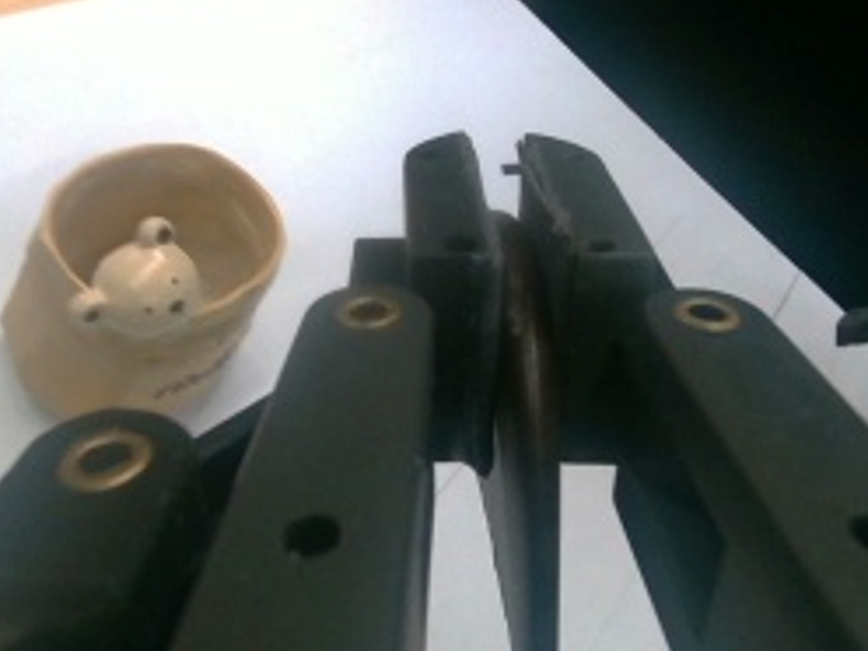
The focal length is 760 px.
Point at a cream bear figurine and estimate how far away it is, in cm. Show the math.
Location: (141, 295)
Opposite edges: (107, 256), (181, 330)
Apparent size = sqrt((181 - 107)^2 + (330 - 256)^2) = 105 px
True size ≈ 2.8 cm
Depth = focal length * true size / apparent size = 760 * 2.8 / 105 = 20.3 cm
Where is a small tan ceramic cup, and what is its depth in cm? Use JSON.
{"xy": [92, 369], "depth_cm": 23.9}
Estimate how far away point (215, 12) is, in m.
0.42
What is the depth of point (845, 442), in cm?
6.2
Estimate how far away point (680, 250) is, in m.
0.51
